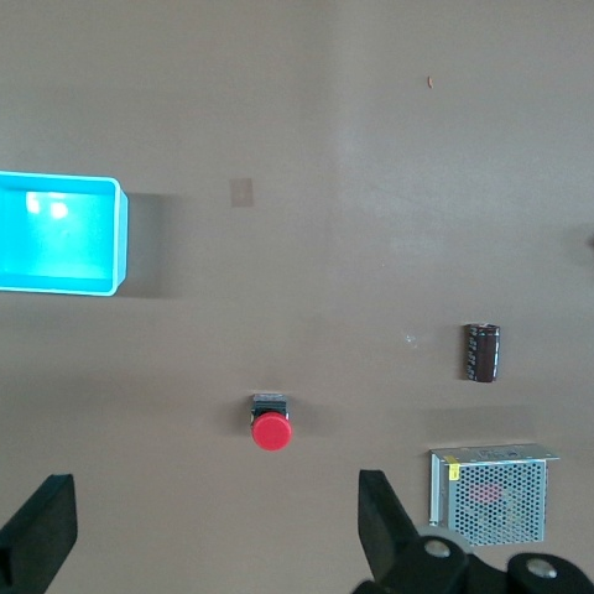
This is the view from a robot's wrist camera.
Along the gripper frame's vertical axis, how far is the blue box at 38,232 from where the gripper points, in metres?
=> Up 0.107 m.
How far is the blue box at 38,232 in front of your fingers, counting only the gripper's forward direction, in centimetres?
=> 35.7 cm.
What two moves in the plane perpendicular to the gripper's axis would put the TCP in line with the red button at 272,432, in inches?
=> Right 1.3 in / down 3.6 in.
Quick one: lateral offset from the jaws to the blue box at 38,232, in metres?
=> Left 0.216 m.
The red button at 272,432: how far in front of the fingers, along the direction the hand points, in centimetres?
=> 30.0 cm.
